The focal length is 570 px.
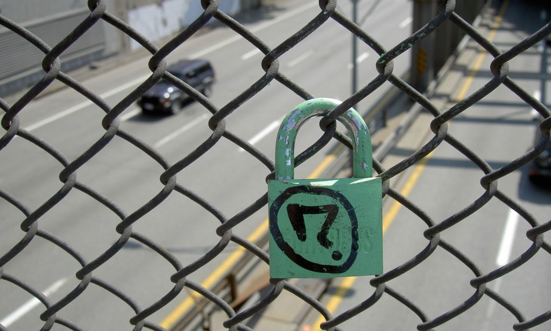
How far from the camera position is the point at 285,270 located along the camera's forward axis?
1604mm

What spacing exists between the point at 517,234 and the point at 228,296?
258 inches

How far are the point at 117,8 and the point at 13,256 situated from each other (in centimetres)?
2518

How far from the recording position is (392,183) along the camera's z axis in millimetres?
14344

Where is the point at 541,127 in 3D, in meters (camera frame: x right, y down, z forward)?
(0.76, -0.11, 1.64)

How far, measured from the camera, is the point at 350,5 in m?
36.6

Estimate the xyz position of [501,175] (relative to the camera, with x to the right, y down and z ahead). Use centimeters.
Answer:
(66, 3, 168)

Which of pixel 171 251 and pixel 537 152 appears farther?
pixel 171 251

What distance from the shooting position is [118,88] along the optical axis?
22844 millimetres

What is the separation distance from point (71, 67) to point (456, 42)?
18.5 metres

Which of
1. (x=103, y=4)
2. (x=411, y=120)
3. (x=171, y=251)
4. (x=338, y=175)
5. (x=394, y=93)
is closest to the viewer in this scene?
(x=103, y=4)

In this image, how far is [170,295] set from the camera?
6.48 ft

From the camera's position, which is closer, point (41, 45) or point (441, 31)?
point (41, 45)

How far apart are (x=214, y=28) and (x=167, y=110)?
1325cm

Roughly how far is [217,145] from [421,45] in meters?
9.19

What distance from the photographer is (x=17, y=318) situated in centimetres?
1003

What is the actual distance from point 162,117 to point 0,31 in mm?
6747

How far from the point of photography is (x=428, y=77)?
874 inches

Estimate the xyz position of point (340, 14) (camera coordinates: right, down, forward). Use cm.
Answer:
(19, -44, 166)

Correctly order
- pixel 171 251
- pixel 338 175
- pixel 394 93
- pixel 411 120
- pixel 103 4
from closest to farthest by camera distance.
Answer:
pixel 103 4
pixel 171 251
pixel 338 175
pixel 411 120
pixel 394 93

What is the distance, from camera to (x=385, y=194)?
1.74 meters

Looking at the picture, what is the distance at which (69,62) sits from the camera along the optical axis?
24.3m
